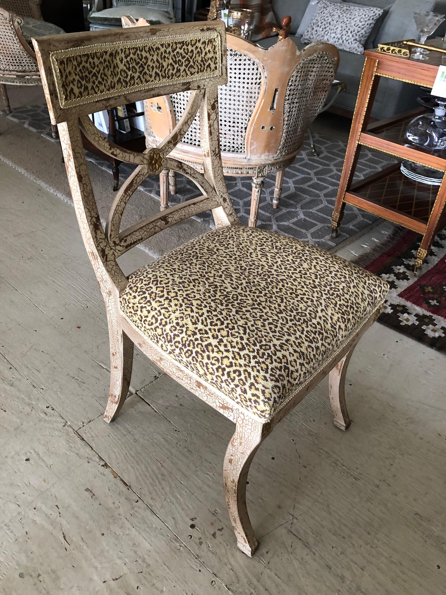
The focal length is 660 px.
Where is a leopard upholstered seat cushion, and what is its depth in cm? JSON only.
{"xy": [251, 311], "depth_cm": 145.1}
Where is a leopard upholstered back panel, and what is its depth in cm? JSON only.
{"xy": [129, 64], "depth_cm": 142.7}
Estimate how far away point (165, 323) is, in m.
1.449
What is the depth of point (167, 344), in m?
1.444
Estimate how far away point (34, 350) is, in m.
2.084
